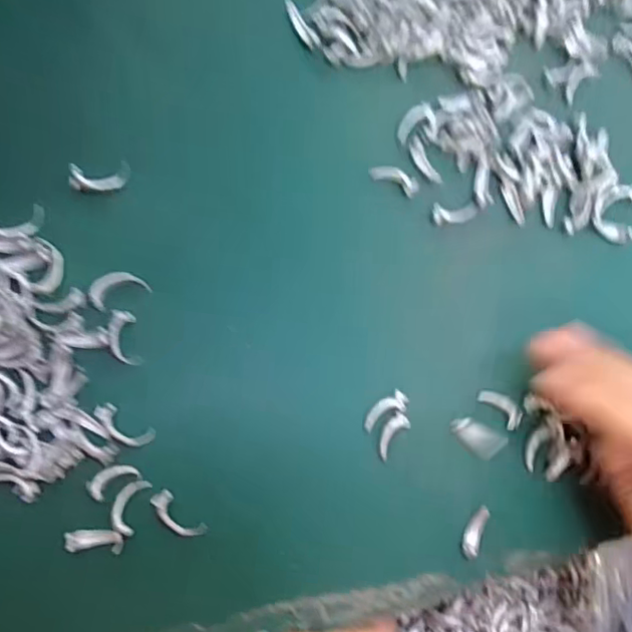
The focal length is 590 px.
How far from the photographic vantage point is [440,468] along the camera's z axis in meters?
0.25

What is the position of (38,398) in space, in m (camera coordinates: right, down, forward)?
(-0.110, 0.033, 0.225)

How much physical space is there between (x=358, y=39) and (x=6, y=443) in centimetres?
22.5

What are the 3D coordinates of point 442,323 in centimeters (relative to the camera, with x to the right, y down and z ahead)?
(5.5, 0.5, 26.1)

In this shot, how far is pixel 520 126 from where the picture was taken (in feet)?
0.93

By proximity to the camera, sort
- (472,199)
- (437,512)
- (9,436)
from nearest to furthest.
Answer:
(9,436) → (437,512) → (472,199)

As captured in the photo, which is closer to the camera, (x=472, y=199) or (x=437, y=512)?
(x=437, y=512)

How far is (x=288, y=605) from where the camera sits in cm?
22.9

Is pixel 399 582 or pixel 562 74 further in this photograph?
pixel 562 74

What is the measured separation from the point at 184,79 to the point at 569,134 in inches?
6.79

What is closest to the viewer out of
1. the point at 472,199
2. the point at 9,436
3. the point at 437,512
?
the point at 9,436

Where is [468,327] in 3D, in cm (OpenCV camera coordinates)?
(6.6, 0.6, 26.1)

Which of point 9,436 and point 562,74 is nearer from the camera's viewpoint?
point 9,436

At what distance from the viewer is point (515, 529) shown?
9.82 inches

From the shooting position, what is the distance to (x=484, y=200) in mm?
273

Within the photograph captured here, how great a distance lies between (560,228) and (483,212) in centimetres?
3.8

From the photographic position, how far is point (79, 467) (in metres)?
0.22

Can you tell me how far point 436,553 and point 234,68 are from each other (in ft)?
0.75

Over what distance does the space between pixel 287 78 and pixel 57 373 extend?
0.16 m

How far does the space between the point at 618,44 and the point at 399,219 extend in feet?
0.44

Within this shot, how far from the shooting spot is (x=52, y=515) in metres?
0.22

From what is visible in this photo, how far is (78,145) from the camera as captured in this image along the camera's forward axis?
0.25m

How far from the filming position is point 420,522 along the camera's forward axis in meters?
0.24
